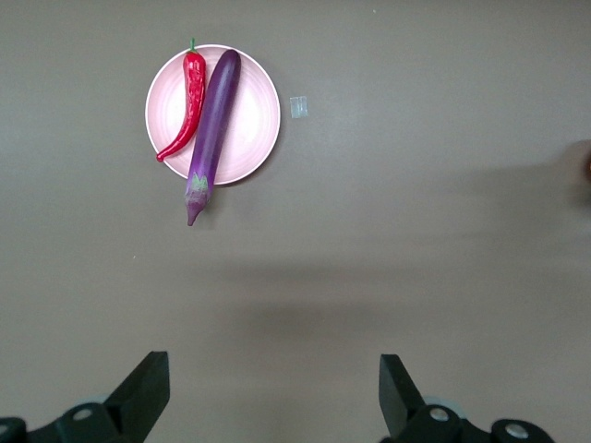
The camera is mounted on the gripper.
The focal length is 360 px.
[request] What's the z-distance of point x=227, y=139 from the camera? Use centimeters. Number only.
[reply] 54.0
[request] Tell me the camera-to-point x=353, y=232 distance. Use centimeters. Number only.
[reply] 55.3
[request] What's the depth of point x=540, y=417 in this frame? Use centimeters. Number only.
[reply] 57.1
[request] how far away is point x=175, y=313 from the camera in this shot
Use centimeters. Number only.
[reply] 58.3
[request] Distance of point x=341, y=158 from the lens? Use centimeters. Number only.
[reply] 54.1
